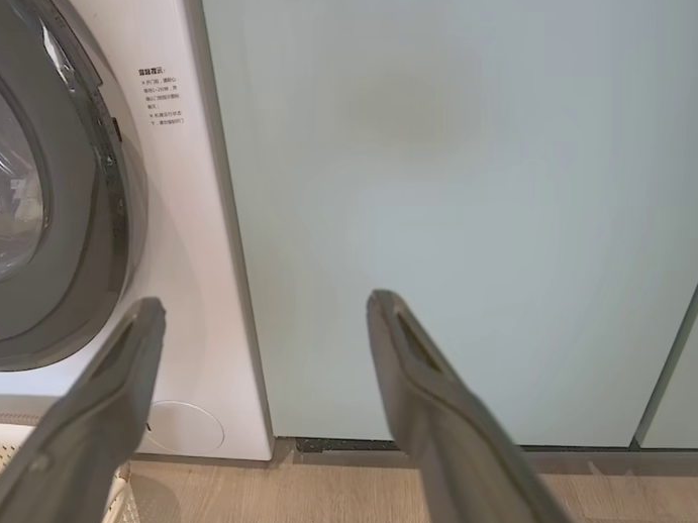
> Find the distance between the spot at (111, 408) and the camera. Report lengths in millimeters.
around 75 millimeters
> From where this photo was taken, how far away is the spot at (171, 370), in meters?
around 0.565 meters
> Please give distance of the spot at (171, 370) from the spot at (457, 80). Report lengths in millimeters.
around 432 millimeters
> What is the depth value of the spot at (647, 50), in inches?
around 15.0 inches
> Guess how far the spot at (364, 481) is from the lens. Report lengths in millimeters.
around 677 millimeters
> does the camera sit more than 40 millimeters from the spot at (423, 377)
yes
